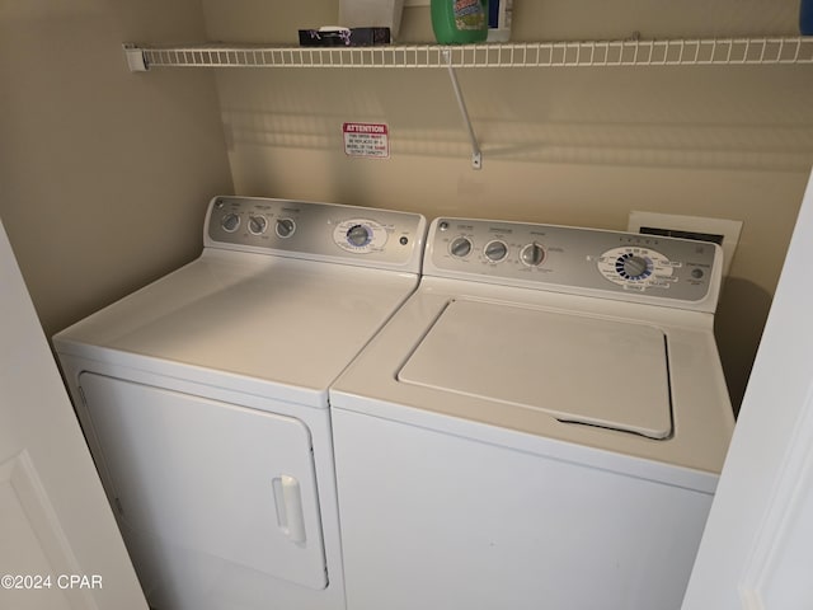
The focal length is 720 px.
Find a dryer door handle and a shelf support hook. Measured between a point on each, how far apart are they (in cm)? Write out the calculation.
Dryer door handle: at (290, 507), depth ≈ 144.5 cm
Shelf support hook: at (464, 112), depth ≈ 164.6 cm
Gap across the image ≈ 92.6 cm
Depth gap = 164.6 − 144.5 = 20.1 cm
Straight-line distance = √(gap across the image² + depth gap²) = √(92.6² + 20.1²) = 94.8 cm
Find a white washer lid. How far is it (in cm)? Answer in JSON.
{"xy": [550, 364], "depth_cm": 137.3}
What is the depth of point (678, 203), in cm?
163.3
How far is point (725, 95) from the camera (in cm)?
151.5
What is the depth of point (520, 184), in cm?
175.2
